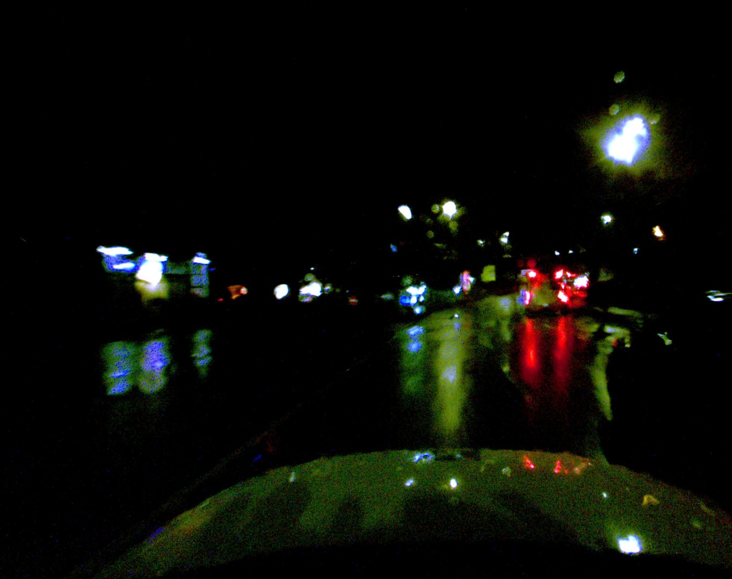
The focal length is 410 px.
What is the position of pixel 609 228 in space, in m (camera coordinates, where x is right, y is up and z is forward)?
(14.31, 3.53, 21.55)

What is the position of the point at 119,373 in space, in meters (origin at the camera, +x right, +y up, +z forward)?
(-4.46, -1.57, 8.65)

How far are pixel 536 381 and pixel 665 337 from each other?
11.0ft

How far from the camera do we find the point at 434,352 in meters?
10.2

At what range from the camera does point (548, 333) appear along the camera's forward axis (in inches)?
1022

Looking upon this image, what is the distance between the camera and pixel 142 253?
48.5m

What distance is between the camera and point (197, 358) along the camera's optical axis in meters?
10.9

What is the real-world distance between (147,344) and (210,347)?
2.51m

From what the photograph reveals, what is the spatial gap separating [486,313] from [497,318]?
2301mm

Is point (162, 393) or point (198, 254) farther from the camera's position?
point (198, 254)

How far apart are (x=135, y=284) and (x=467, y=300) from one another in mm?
52040

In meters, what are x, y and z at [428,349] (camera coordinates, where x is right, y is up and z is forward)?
(1.77, -1.60, 10.76)

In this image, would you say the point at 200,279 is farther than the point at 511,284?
No

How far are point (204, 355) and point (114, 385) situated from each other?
11.1ft

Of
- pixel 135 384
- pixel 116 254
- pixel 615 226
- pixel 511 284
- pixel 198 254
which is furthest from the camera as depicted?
pixel 511 284

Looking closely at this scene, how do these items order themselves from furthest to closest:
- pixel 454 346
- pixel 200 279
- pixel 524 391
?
1. pixel 200 279
2. pixel 454 346
3. pixel 524 391

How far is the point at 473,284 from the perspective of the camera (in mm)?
74348

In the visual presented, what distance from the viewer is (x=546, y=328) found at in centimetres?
2600

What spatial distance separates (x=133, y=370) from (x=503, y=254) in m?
70.6

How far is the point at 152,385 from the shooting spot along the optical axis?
7.60 meters

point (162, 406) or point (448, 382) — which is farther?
point (448, 382)

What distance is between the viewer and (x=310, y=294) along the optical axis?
40.7 metres

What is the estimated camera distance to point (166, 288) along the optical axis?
145 feet
